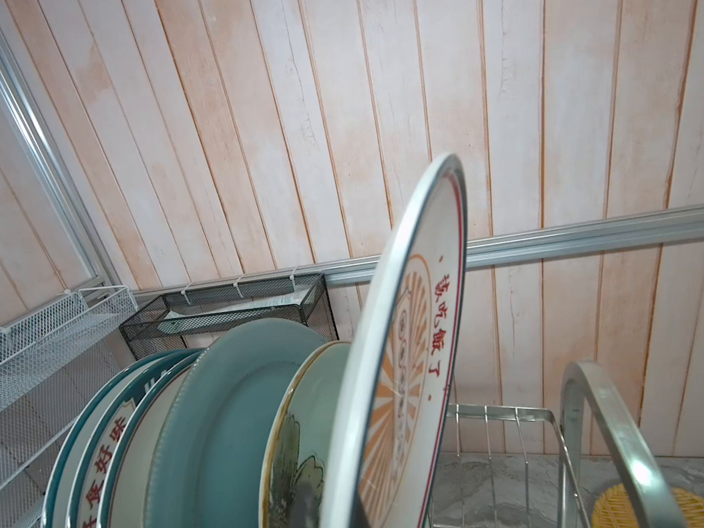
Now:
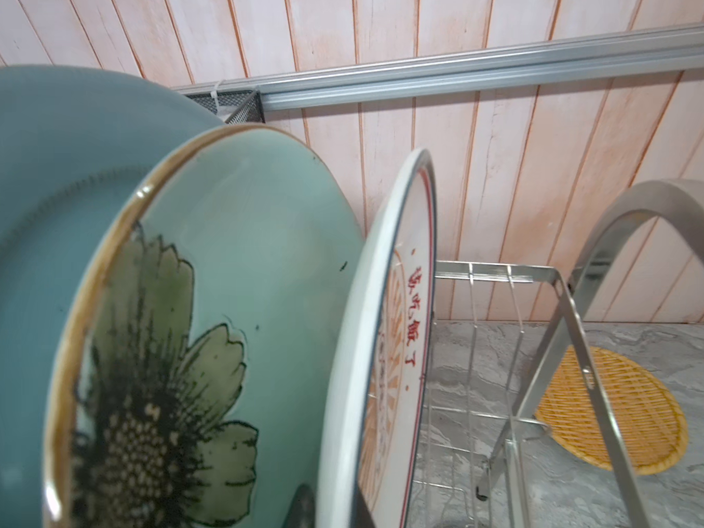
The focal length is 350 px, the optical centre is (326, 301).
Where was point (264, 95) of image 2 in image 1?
[327, 275]
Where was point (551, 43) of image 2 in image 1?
[545, 230]
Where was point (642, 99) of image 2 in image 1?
[635, 259]
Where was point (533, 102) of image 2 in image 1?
[541, 266]
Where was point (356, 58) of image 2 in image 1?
hidden
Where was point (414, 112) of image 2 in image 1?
hidden
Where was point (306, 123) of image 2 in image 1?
[359, 291]
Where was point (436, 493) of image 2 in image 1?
out of view
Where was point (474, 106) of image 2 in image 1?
[492, 271]
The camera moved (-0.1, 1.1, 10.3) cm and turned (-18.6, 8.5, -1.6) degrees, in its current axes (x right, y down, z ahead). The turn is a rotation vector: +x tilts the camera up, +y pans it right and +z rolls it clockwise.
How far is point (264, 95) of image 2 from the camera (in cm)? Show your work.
Same point in image 1: (327, 275)
Lens distortion: small, but non-square pixels can throw off triangulation
Depth ≈ 42.4 cm
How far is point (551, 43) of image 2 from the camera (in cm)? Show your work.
Same point in image 1: (545, 230)
Lens distortion: small, but non-square pixels can throw off triangulation
Depth ≈ 36.0 cm
